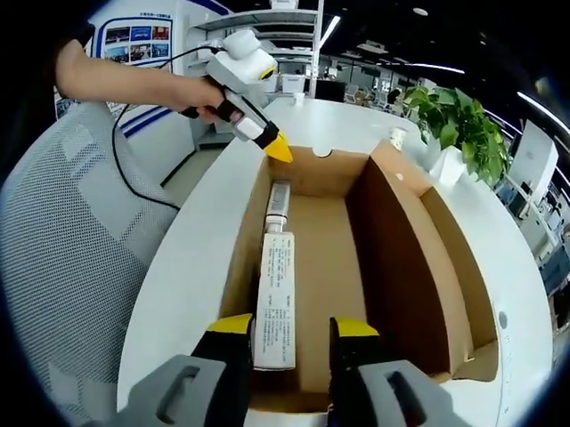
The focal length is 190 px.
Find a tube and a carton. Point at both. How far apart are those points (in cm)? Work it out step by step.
Tube: pixel (279, 201), depth ≈ 25.6 cm
Carton: pixel (275, 298), depth ≈ 13.1 cm
Gap in the image plane ≈ 8.9 cm
Depth gap = 25.6 - 13.1 = 12.5 cm
Total distance = √(gap in the image plane² + depth gap²) = √(8.9² + 12.5²) = 15.3 cm
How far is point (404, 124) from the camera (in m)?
1.005
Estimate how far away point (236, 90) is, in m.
0.169
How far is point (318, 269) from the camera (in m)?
0.220
